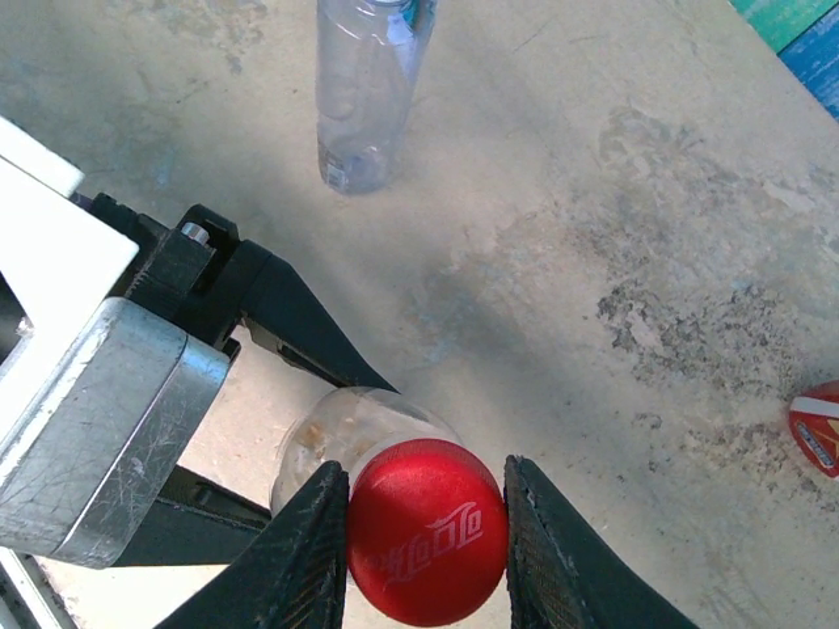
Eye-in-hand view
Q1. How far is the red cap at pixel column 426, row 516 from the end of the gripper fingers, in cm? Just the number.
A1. 0.9

